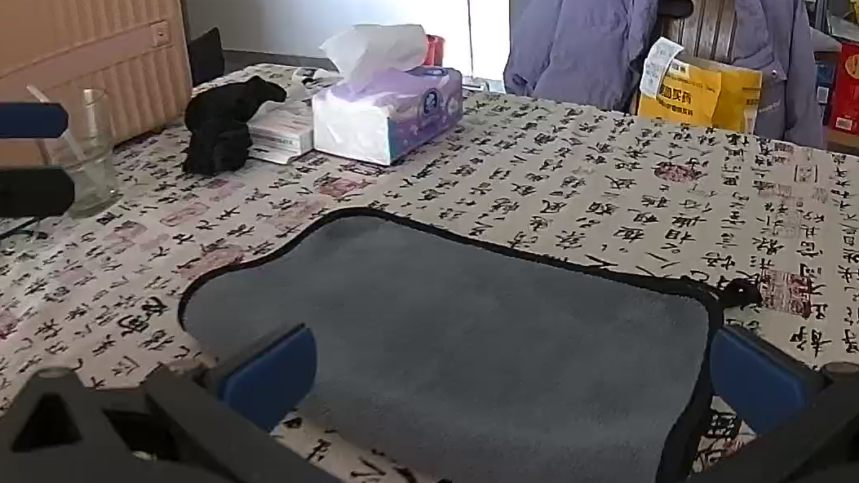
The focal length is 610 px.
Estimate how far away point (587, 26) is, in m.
1.08
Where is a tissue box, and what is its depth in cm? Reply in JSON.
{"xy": [380, 117], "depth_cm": 55.1}
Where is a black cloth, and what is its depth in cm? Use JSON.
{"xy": [217, 117], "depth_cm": 58.3}
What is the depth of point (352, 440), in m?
0.28
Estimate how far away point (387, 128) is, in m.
0.55
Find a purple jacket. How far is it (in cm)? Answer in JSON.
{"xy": [579, 44], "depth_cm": 108.5}
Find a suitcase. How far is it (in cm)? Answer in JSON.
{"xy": [63, 18], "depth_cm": 51.3}
